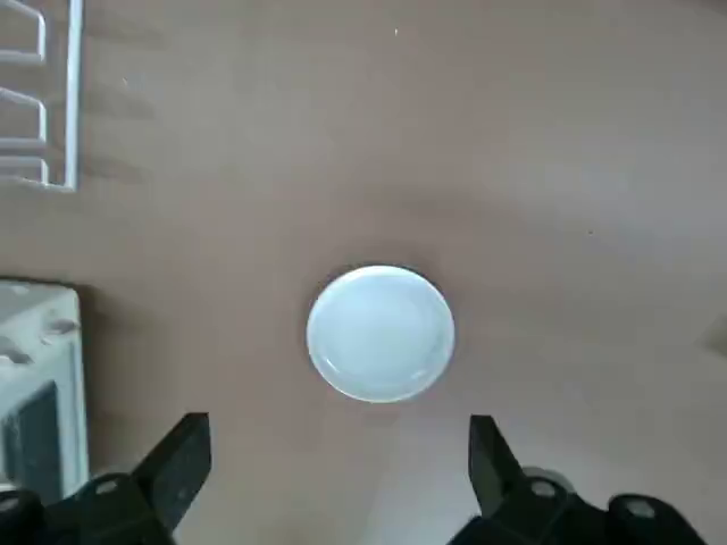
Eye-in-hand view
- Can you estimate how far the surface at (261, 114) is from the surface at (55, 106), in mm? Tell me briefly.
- It comes to 235 mm.
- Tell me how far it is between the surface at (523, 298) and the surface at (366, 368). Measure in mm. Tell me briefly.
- I get 225 mm.
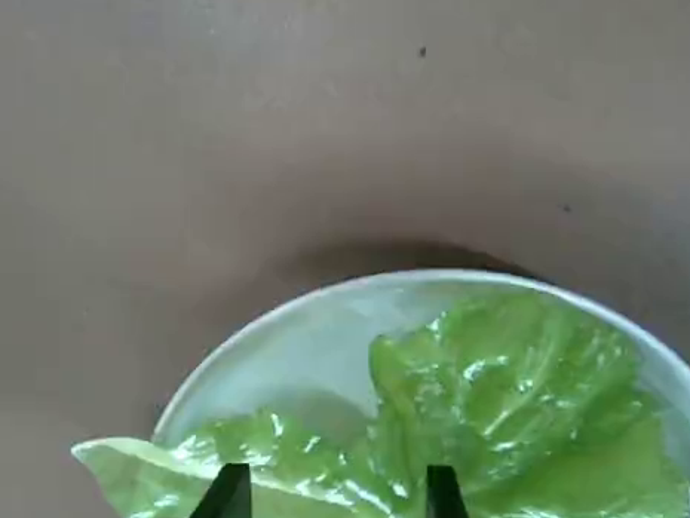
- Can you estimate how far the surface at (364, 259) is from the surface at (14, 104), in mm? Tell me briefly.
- It comes to 107 mm.
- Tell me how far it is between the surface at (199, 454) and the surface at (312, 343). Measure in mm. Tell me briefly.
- I get 45 mm.
